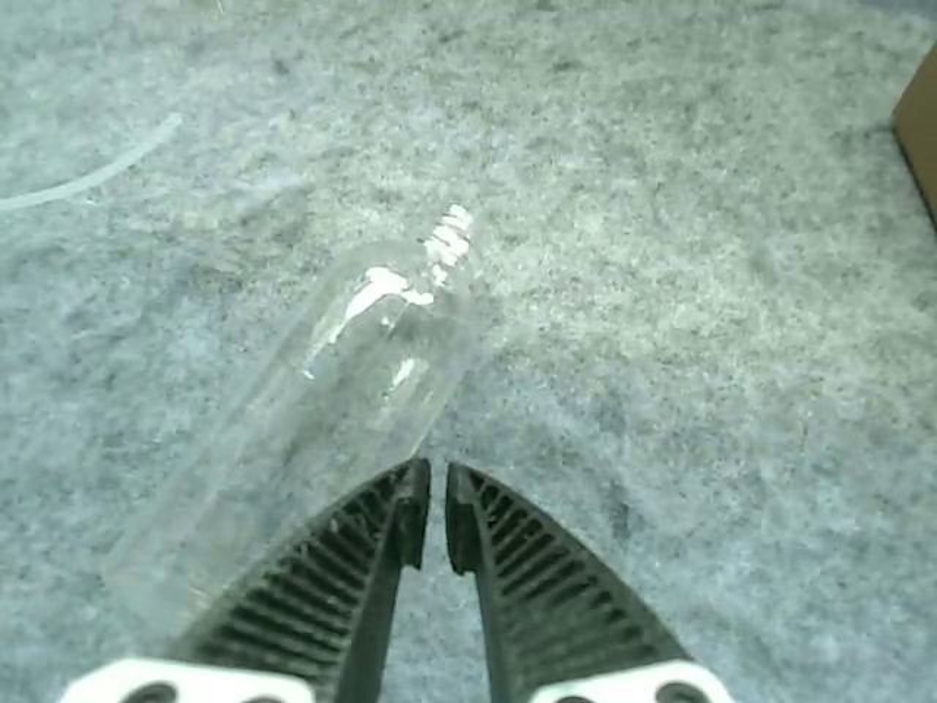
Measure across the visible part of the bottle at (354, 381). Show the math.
Real size ≈ 13.2 cm
Edge pixels: (160, 631), (472, 230)
Apparent size = √((472 - 160)² + (631 - 230)²) = 508 px
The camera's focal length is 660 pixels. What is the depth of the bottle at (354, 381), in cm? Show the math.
Distance = focal length × real size / apparent size = 660 × 13.2 / 508 = 17.1 cm
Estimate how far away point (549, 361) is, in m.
0.178
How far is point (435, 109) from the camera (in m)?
0.212
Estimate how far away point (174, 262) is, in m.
0.197
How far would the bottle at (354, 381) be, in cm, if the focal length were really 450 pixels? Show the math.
Distance = focal length × real size / apparent size = 450 × 13.2 / 508 = 11.7 cm
